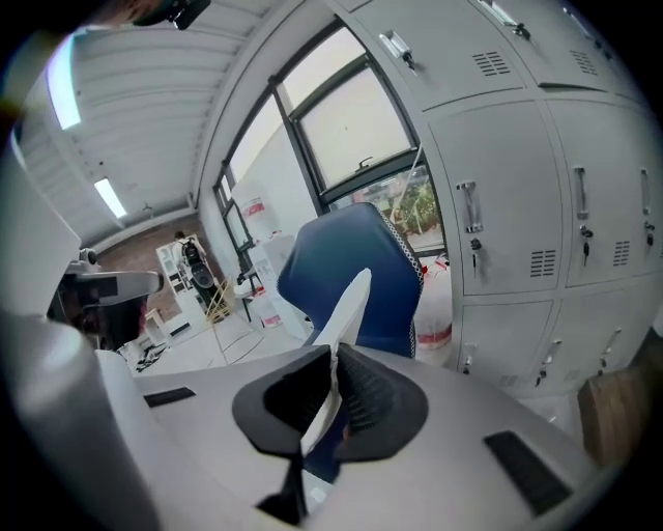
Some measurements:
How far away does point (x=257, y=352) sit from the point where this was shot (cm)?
roughly 139 cm
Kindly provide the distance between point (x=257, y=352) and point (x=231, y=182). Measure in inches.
roughly 113 in
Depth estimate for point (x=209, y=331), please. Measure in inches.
roughly 88 in
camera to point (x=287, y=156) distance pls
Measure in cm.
roughly 147 cm
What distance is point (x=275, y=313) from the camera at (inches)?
roughly 55 in
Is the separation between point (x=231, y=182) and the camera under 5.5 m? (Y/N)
Y
